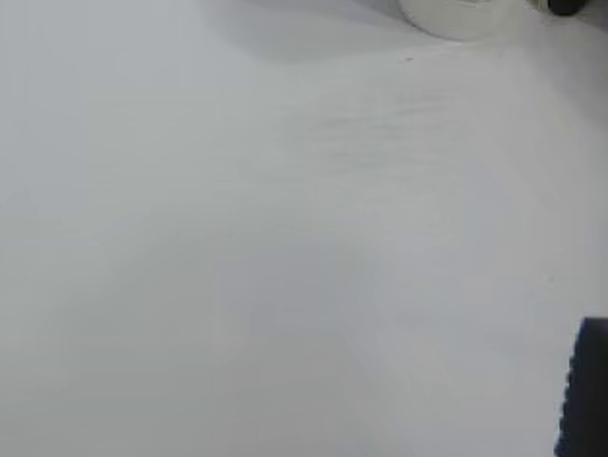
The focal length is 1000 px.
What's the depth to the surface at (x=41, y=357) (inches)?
Around 14.7 in.
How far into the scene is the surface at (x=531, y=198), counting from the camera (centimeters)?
That's 44.1 cm.
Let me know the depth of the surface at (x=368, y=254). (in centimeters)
That's 41.5 cm.
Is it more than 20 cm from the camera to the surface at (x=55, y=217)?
yes
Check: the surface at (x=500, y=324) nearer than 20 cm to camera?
no
